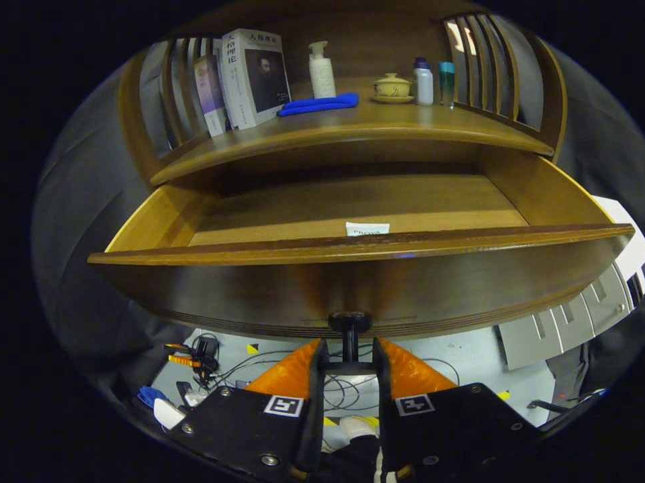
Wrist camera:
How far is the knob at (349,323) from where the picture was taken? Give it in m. 0.112
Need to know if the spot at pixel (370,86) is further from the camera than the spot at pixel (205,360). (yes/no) No.
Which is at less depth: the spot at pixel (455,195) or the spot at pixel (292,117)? spot at pixel (455,195)
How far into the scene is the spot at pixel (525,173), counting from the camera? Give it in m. 0.178
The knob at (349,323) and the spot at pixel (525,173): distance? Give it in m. 0.299
